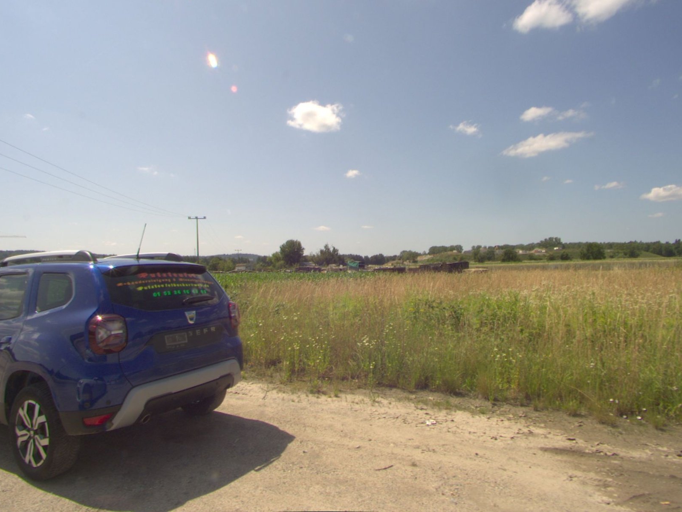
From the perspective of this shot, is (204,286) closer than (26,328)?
No

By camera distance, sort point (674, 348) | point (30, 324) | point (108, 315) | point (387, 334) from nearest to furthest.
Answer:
point (108, 315) → point (30, 324) → point (674, 348) → point (387, 334)

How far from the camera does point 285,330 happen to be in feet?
23.0

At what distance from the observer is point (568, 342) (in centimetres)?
537

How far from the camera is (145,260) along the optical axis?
391cm

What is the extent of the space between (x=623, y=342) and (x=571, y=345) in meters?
0.56

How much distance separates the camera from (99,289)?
9.84 feet

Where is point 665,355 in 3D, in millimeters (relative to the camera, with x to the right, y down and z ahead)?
(3973, 1176, 5286)

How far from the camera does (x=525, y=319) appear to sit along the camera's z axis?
21.8 feet

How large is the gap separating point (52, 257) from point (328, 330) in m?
3.94

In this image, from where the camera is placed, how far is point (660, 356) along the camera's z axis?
5.25 metres

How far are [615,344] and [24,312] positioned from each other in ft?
19.6

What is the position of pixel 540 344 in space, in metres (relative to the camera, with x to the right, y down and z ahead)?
(2.84, 1.22, 6.08)

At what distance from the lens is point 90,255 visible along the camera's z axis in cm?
322

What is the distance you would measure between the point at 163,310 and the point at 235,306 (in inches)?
34.4

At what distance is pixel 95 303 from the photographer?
9.63 feet

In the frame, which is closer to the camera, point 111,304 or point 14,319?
point 111,304

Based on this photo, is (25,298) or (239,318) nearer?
(25,298)

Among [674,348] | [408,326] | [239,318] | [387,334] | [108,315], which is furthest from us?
[408,326]

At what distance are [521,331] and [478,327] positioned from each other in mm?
575

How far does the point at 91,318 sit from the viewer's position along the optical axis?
289 cm

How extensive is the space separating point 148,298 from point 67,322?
1.93 ft

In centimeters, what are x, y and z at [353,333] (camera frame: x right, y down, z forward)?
(18, 110, 624)
